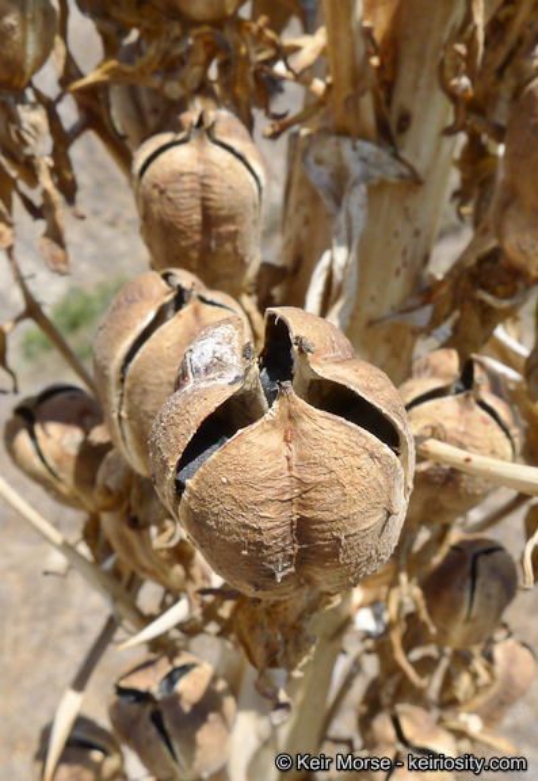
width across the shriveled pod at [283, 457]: 0.033 m
